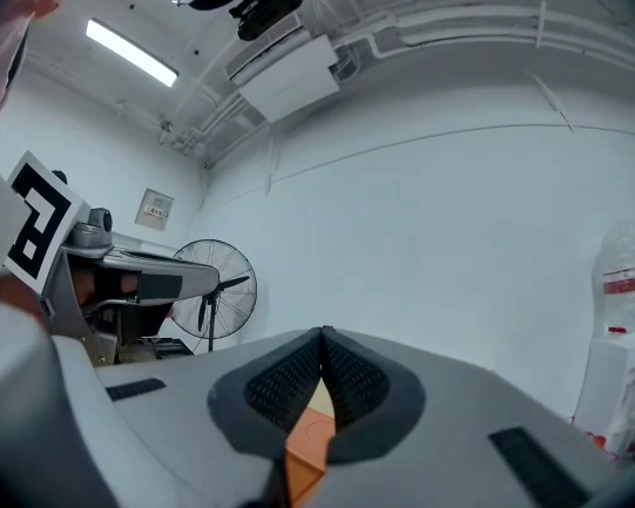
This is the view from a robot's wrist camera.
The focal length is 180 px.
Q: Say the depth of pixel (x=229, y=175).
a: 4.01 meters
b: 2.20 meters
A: b: 2.20 meters
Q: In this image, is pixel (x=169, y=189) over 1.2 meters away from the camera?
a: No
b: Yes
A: b: Yes
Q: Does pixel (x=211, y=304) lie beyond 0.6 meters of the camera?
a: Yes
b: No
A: a: Yes
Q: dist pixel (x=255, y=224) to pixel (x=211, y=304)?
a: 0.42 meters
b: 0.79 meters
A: b: 0.79 meters
